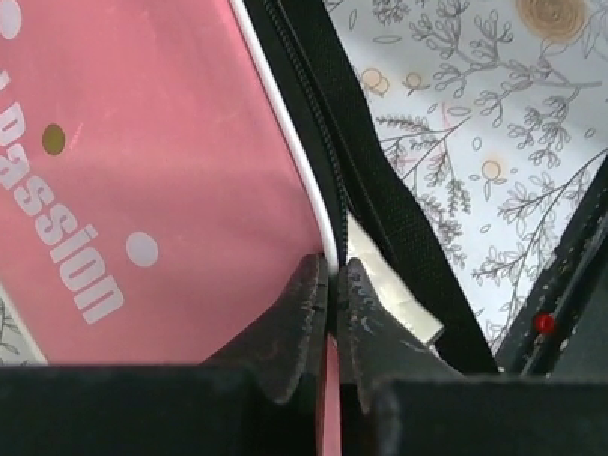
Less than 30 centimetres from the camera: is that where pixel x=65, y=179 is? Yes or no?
Yes

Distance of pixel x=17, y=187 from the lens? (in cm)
Roughly 18.1 centimetres

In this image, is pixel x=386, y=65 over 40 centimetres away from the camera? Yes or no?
No

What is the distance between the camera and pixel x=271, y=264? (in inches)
Roughly 5.7 inches

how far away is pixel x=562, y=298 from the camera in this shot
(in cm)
Roughly 27.2 centimetres

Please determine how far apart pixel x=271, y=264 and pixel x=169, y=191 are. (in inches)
Roughly 1.3 inches

